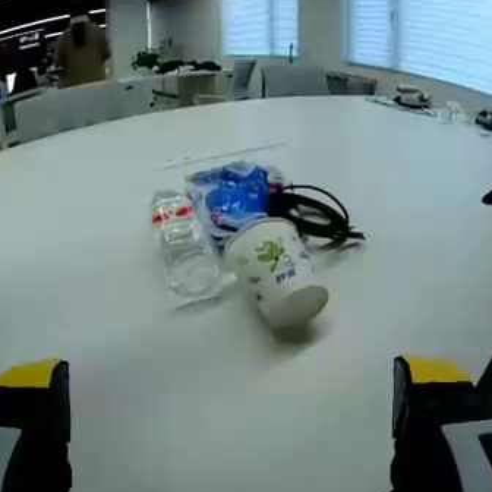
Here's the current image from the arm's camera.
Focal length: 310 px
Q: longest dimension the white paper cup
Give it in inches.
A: 3.7
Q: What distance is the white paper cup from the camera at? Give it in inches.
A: 9.6
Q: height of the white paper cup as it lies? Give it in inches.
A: 2.4
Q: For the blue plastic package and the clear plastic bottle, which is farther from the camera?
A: blue plastic package
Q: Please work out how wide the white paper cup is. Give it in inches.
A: 2.4
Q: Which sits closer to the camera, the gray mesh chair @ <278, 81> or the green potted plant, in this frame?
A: gray mesh chair
